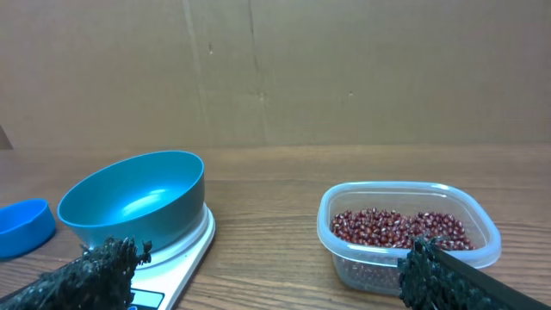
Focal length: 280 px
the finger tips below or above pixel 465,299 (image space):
above
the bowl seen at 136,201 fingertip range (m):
0.37
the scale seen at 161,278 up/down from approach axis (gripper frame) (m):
0.18 down
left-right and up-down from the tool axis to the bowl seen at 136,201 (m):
0.20 left and 0.16 down
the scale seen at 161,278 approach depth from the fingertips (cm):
15
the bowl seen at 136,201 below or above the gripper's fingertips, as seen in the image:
above
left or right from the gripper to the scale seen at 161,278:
left
